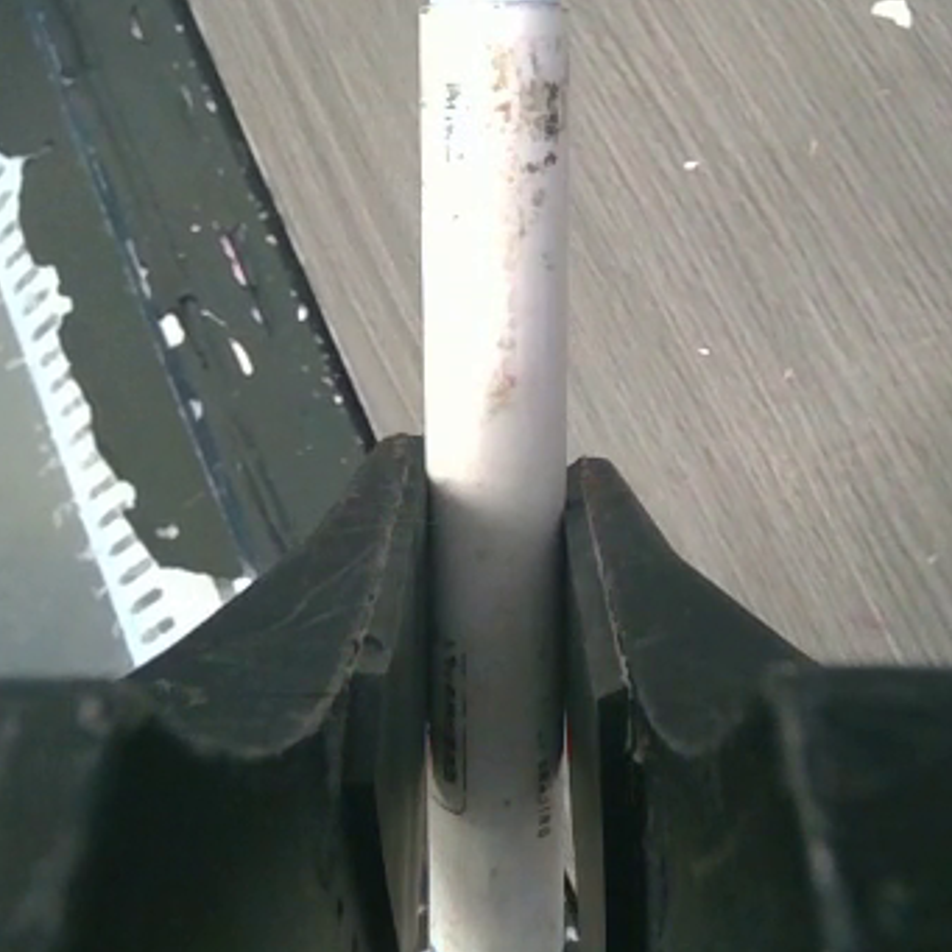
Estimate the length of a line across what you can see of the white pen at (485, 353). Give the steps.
Real size ~ 1.4 cm
Edges: (425, 353), (565, 353)
Apparent size = 565 - 425 = 140 px
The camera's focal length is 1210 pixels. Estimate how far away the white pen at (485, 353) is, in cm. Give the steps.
Depth = focal length * real size / apparent size = 1210 * 1.4 / 140 = 12.1 cm
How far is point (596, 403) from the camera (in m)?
0.334
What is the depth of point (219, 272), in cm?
40.6
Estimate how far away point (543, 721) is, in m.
0.122
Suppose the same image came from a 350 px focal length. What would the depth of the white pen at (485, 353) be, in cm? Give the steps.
Depth = focal length * real size / apparent size = 350 * 1.4 / 140 = 3.5 cm
